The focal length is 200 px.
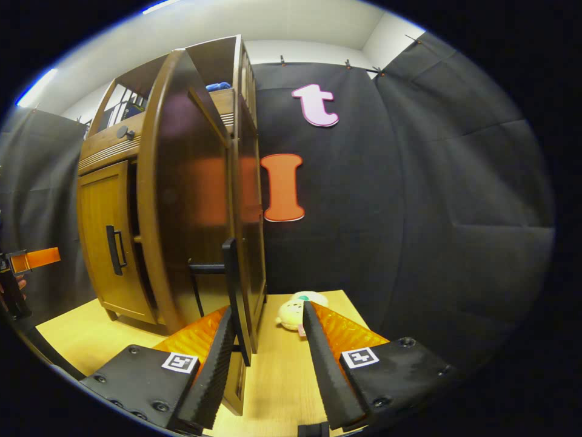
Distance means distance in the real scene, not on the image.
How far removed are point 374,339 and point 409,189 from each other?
910 mm

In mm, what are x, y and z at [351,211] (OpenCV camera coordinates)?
(276, -36, 845)

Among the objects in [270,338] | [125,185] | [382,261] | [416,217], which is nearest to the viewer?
[125,185]

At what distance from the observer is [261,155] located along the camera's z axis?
31.35 inches

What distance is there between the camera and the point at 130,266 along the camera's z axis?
371mm

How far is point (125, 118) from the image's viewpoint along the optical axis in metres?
0.410

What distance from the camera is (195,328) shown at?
0.293ft

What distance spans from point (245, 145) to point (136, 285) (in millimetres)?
529

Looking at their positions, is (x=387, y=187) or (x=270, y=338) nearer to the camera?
(x=270, y=338)

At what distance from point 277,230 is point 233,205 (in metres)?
0.488

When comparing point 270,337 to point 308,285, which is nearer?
point 270,337

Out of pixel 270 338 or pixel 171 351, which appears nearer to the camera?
pixel 171 351

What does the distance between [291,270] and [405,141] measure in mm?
904

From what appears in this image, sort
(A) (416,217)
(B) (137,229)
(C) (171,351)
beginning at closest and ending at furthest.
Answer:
(C) (171,351), (B) (137,229), (A) (416,217)

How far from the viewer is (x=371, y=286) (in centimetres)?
86.8

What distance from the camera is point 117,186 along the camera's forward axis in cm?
35.0

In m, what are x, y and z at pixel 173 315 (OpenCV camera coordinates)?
(-0.073, 0.071, 0.092)

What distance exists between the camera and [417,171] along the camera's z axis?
74.4 cm

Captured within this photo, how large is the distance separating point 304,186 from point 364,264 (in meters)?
0.501

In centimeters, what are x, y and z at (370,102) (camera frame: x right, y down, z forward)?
(44.0, -68.0, 78.3)

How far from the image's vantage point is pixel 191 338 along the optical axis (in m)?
0.077

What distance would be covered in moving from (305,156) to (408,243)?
26.28 inches

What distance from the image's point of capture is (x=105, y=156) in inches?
13.10
